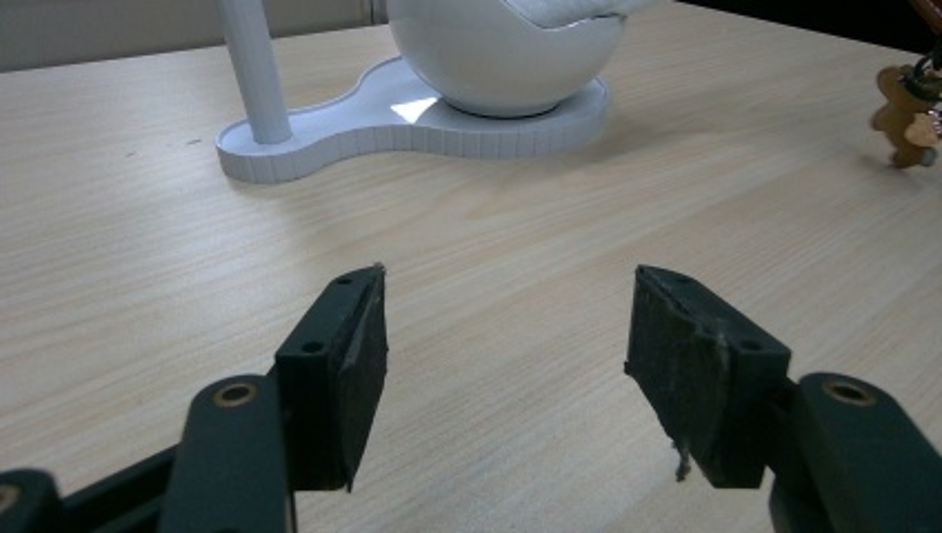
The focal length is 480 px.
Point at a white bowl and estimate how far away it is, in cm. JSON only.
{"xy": [505, 67], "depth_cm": 23.9}
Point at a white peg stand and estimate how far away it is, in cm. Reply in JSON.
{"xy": [389, 116], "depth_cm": 28.0}
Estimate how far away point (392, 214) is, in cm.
22.7
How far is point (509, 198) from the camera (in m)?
0.241
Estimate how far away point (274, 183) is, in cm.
24.6
